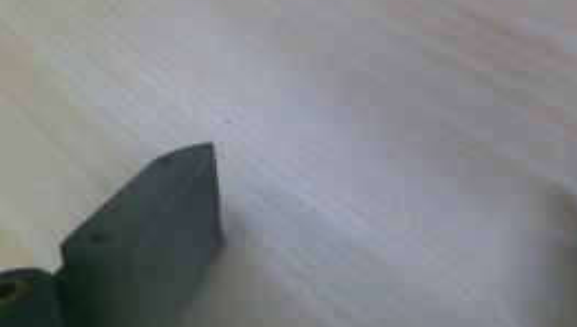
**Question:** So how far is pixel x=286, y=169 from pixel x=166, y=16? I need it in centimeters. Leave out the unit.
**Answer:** 5.9

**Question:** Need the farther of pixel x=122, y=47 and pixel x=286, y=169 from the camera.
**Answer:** pixel x=122, y=47

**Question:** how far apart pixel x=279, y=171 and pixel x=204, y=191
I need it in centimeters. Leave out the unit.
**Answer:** 2.9

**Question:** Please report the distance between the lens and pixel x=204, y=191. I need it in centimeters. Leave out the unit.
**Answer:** 8.8

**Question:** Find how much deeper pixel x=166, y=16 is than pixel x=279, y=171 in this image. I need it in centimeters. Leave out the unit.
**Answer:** 2.4

